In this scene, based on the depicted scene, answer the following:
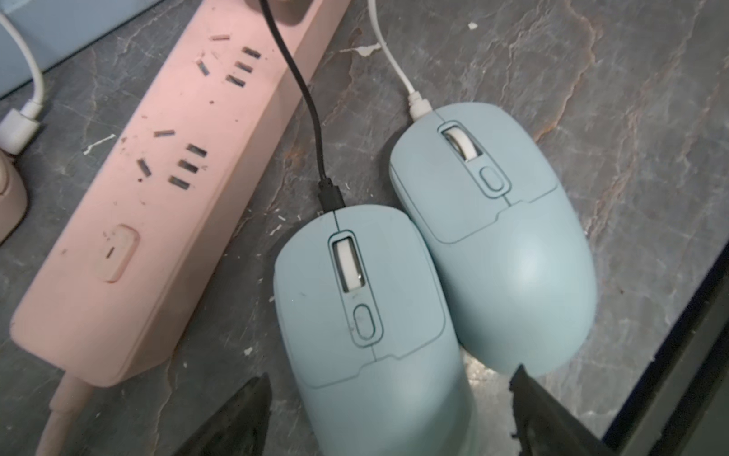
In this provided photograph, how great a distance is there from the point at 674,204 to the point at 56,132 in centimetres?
29.6

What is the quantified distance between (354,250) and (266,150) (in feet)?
0.198

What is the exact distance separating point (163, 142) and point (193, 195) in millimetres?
23

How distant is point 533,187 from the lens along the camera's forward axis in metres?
0.105

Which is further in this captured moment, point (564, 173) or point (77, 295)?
point (564, 173)

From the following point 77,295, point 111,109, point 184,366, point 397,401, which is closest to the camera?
point 397,401

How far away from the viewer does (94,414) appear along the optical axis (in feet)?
0.442

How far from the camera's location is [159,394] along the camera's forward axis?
0.134 meters

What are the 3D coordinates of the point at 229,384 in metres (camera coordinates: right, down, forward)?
(-0.055, 0.060, 0.132)

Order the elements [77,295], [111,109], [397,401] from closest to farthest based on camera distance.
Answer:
[397,401] < [77,295] < [111,109]

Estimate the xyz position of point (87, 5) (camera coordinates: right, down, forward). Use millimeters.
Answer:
(-124, -94, 145)

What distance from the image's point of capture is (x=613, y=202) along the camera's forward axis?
0.446 ft

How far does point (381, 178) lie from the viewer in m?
0.143

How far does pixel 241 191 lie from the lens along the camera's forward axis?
13.0 cm

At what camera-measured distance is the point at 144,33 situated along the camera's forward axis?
0.160 meters

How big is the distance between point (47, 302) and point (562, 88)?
22.9 cm

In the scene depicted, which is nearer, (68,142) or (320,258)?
(320,258)

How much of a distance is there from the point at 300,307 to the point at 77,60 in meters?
0.166

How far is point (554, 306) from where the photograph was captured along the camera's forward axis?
9.9 cm

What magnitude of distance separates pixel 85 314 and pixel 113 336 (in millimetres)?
13

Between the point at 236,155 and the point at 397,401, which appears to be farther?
the point at 236,155

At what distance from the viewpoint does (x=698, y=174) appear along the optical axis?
5.34 inches

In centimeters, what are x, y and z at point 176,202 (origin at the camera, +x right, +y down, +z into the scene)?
(-6.7, -0.9, 11.6)
